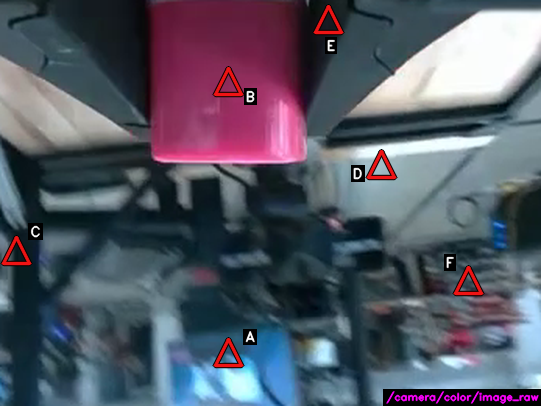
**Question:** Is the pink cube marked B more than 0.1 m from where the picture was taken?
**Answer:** no

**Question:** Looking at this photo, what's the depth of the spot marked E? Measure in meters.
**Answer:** around 0.07 m

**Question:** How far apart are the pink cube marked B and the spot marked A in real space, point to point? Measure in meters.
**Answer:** around 1.23 m

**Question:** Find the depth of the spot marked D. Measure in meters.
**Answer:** around 3.51 m

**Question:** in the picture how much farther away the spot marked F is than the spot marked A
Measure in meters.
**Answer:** around 3.92 m

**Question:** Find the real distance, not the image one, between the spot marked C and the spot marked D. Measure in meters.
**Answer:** around 3.03 m

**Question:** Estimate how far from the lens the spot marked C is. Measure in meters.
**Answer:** around 0.72 m

